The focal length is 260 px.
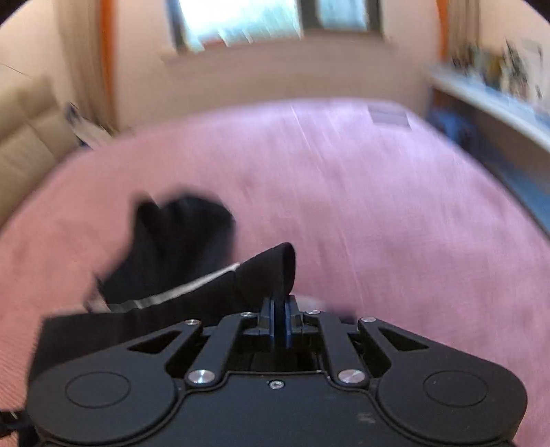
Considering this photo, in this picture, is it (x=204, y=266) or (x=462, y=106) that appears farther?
(x=462, y=106)

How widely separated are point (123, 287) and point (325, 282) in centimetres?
30.9

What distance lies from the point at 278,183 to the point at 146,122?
1678 millimetres

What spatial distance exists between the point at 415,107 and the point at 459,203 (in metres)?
1.574

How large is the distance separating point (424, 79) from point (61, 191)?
7.673 ft

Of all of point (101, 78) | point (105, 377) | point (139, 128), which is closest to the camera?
point (105, 377)

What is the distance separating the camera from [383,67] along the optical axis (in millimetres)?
1389

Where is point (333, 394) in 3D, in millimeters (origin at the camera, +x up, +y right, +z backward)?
(-37, 13, -50)

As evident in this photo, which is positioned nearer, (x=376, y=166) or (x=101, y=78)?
(x=376, y=166)

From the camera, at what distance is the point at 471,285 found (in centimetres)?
30.9

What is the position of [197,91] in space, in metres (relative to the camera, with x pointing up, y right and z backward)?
(1.055, -0.562, -1.530)

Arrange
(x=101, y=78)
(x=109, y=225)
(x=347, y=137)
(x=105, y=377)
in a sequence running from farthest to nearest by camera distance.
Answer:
(x=101, y=78)
(x=347, y=137)
(x=109, y=225)
(x=105, y=377)

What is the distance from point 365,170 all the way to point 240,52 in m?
1.441

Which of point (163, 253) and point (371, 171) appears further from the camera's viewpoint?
point (371, 171)

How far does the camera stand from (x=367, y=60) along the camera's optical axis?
137.1cm

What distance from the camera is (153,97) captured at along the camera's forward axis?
1.522 meters

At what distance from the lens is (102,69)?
120.7 centimetres

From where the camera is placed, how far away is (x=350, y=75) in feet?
4.768

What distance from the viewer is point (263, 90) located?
154.8 centimetres

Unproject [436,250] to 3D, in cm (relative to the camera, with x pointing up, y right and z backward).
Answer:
(-2.1, 27.5, -37.2)

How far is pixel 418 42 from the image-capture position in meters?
1.207

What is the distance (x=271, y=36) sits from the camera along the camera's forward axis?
4.261 feet

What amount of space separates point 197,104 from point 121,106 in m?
0.650
